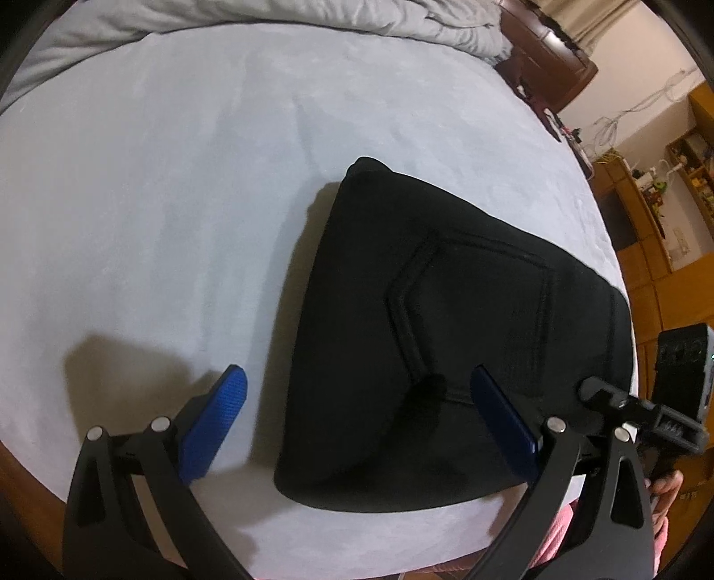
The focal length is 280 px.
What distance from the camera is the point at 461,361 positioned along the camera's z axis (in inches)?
5.59

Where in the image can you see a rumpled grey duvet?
(312, 22)

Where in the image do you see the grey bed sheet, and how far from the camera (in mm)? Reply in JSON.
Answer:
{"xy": [178, 188], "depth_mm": 157}

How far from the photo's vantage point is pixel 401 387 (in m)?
0.13

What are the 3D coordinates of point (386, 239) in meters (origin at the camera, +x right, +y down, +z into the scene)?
(0.015, -0.032, 0.160)

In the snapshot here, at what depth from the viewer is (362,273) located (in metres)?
0.15

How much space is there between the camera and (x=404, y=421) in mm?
126

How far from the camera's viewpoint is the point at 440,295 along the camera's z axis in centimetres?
15.2

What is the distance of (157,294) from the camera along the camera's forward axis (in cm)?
13.4

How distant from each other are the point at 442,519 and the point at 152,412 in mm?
233

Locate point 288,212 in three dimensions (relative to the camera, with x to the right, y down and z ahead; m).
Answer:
(-0.055, -0.062, 0.196)

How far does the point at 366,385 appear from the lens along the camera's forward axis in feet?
0.43

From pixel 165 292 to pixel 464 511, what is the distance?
29.4 centimetres

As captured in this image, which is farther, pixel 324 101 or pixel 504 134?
pixel 504 134

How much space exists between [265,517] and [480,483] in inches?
5.27

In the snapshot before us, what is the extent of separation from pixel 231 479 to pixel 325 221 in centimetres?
19.4

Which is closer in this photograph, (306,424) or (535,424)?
(535,424)

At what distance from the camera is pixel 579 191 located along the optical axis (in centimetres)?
68.4

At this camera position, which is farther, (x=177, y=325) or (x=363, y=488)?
(x=177, y=325)
